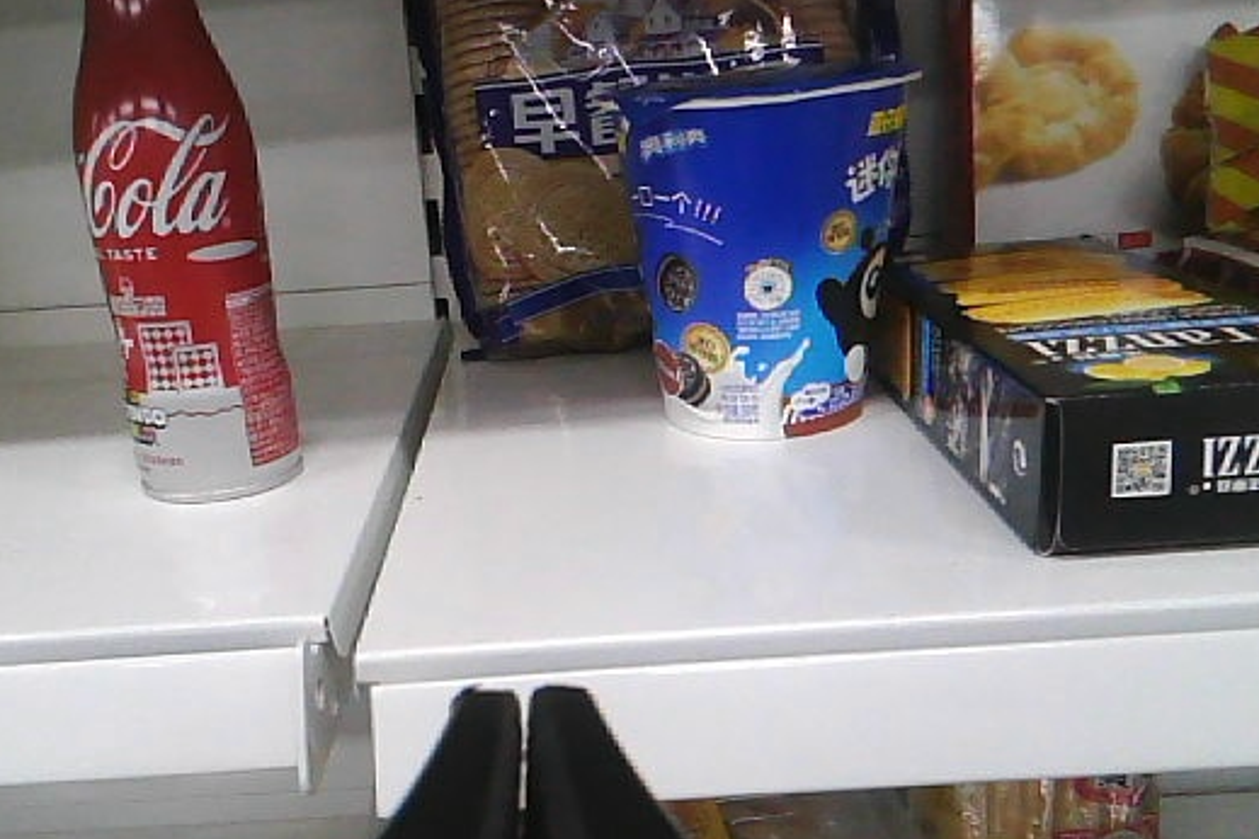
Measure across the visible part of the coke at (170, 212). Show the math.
Real size ≈ 4.9 cm
Edges: (91, 226), (261, 197)
Size in the image = √((261 − 91)² + (226 − 197)²) = 172 px
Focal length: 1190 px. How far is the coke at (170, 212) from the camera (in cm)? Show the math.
Depth = focal length × real size / size in the image = 1190 × 4.9 / 172 = 33.9 cm
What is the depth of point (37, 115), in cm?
58.5
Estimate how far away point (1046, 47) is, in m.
0.500
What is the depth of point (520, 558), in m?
0.310
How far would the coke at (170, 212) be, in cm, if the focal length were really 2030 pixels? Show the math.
Depth = focal length × real size / size in the image = 2030 × 4.9 / 172 = 57.8 cm
